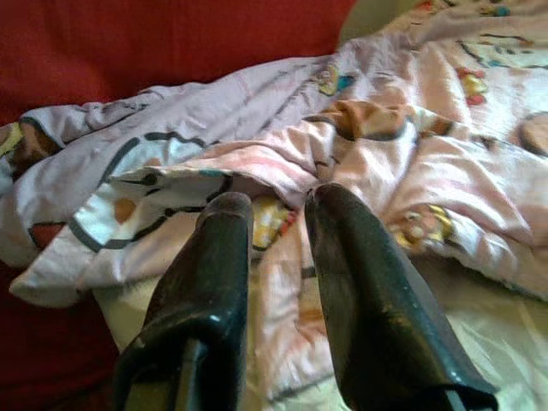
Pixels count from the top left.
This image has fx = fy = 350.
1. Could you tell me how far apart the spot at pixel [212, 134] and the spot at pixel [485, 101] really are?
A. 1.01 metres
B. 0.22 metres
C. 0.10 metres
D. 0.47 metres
D
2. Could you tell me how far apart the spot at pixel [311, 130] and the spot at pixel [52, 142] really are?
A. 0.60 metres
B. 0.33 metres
B
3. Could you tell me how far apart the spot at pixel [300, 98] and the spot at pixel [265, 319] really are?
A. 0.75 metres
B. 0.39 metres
B
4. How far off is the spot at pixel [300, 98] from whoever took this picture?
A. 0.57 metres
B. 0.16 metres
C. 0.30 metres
A
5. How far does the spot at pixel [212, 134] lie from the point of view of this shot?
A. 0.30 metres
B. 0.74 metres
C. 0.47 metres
C
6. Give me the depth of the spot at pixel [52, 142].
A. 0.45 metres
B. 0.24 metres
A
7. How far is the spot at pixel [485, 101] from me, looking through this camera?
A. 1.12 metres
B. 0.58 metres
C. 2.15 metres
B
